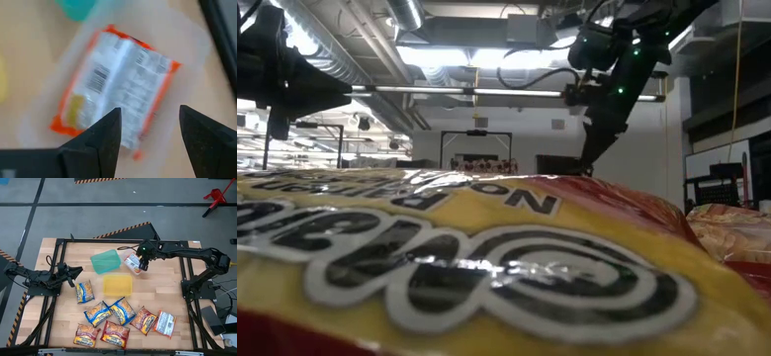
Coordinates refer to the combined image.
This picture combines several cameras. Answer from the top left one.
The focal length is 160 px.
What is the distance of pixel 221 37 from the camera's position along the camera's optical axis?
0.236m

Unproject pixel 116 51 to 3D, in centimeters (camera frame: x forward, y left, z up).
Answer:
(18.1, 0.2, 4.2)

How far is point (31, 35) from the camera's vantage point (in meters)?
0.217

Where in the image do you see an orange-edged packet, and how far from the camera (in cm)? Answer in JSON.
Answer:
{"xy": [116, 96], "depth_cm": 17.5}

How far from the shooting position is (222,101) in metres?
0.228

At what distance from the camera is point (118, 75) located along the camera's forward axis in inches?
7.00

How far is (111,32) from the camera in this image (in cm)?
18.2

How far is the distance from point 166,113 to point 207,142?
15.6 cm

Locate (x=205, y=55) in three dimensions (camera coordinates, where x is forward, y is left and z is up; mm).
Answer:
(236, -134, 52)

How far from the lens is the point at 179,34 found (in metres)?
0.236

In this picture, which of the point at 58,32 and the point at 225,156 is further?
the point at 58,32

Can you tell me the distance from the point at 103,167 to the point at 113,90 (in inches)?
4.37

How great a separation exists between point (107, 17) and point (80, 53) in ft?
0.211

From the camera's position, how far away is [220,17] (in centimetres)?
23.9

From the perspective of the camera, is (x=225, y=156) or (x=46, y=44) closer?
(x=225, y=156)

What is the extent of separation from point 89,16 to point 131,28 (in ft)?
0.203

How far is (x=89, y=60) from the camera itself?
17.5 cm
